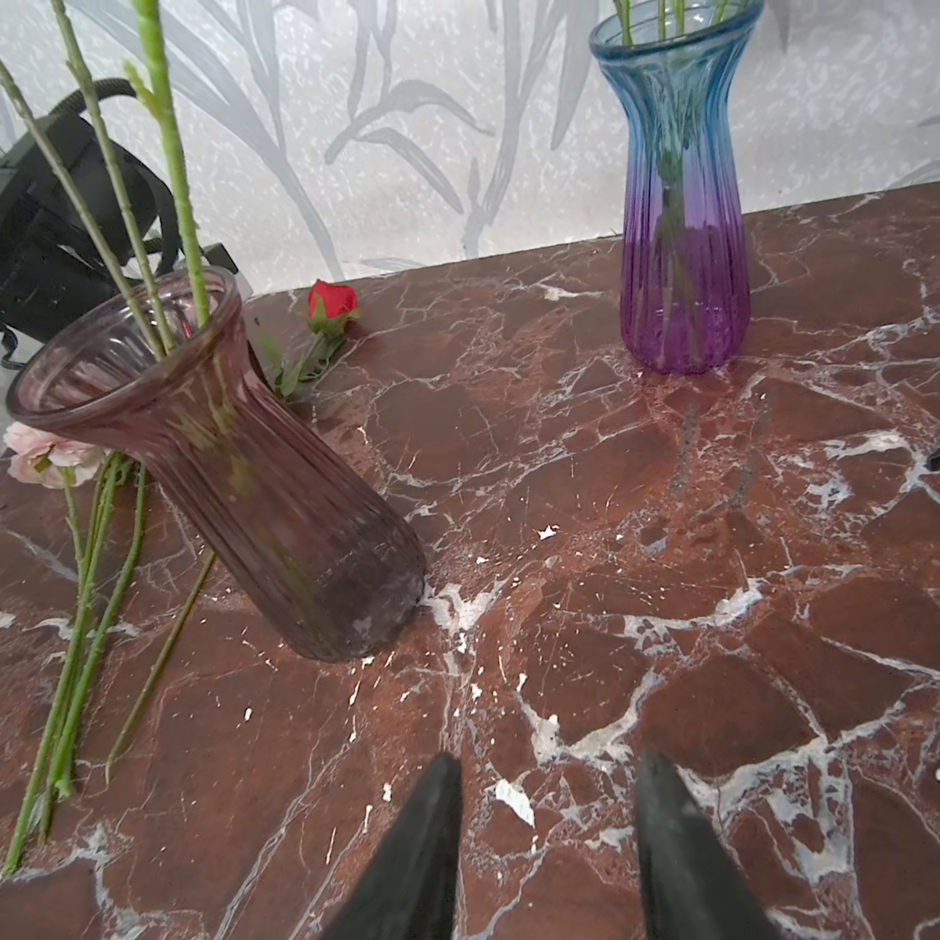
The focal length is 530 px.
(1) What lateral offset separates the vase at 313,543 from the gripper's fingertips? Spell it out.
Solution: Left by twelve centimetres
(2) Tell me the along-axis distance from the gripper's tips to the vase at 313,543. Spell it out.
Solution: Eighteen centimetres
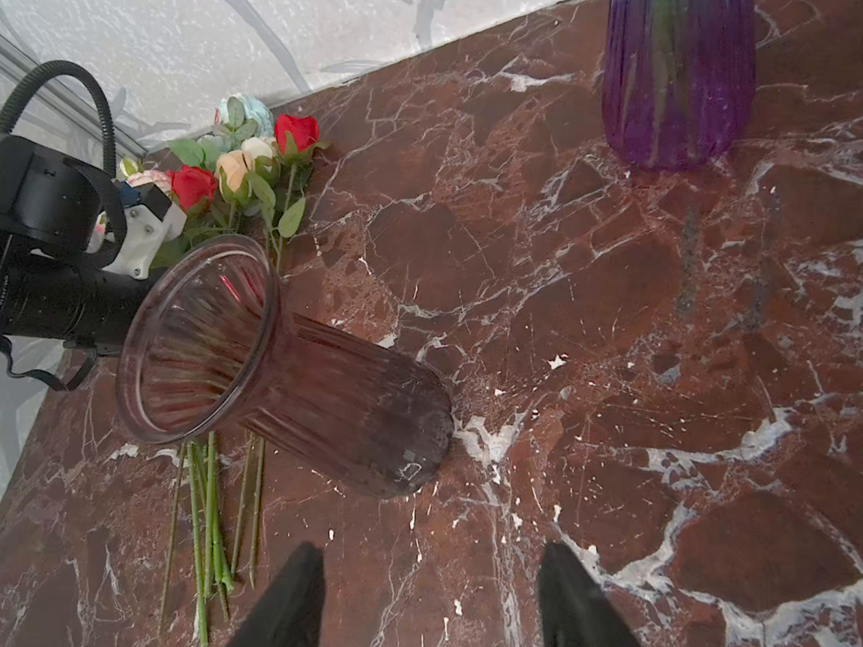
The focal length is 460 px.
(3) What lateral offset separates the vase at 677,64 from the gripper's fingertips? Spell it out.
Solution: Right by seventeen centimetres
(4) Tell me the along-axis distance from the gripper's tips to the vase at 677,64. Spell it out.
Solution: Twenty-eight centimetres
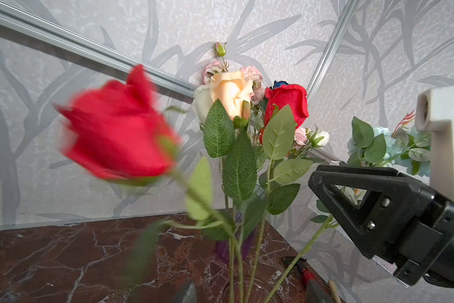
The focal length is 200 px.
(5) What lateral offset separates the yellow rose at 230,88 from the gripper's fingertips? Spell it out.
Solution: Left by two centimetres
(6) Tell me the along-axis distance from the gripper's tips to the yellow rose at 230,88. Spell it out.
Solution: Sixteen centimetres
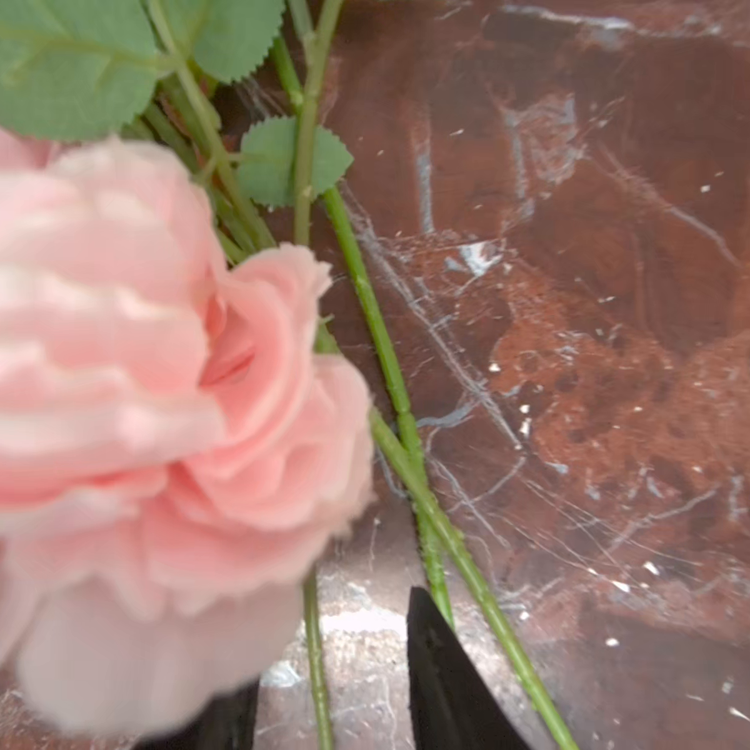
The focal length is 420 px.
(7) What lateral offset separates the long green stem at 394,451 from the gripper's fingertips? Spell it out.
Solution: Right by two centimetres
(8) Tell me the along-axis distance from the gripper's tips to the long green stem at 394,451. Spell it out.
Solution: Four centimetres
